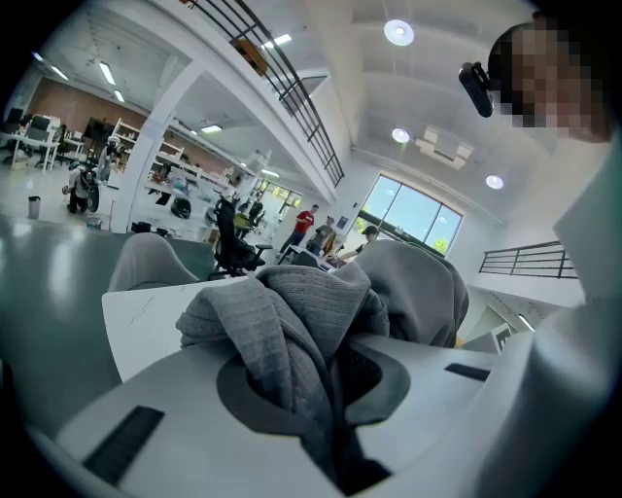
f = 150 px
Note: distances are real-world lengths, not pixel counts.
The distance from pixel (384, 136) to pixel (328, 225) is 387 cm.
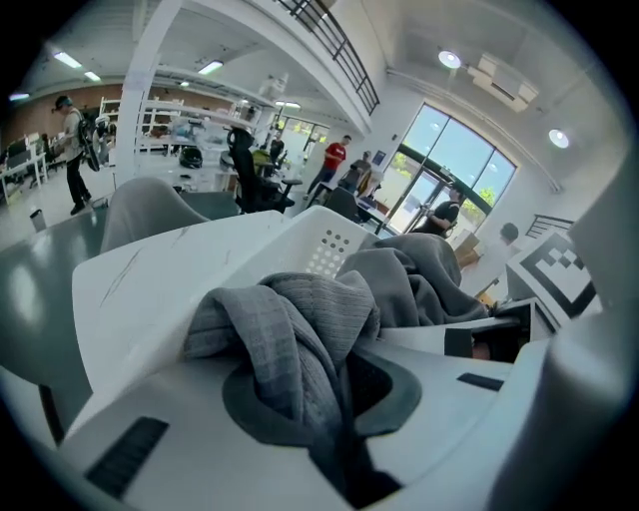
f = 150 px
The distance from pixel (218, 237) to pixel (400, 153) is 536 cm.
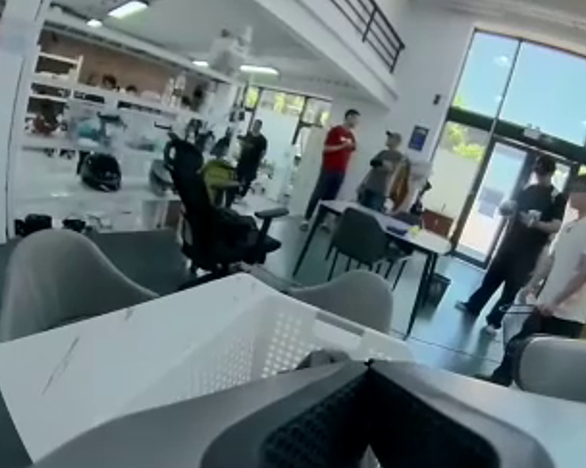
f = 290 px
The distance from pixel (344, 324) to pixel (521, 93) is 568 cm.
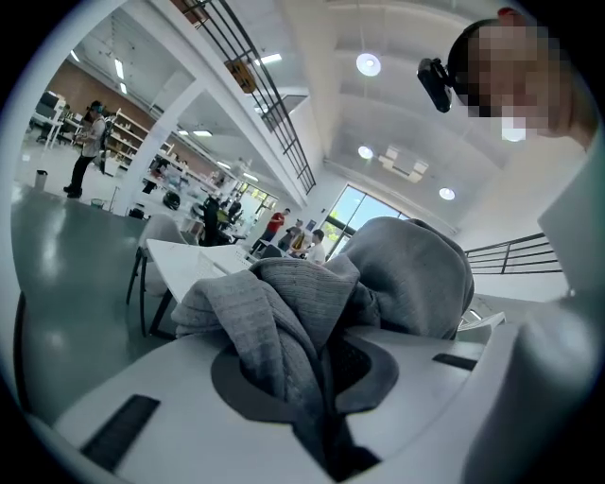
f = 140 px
The distance from pixel (218, 267) to pixel (341, 241) is 547 cm.
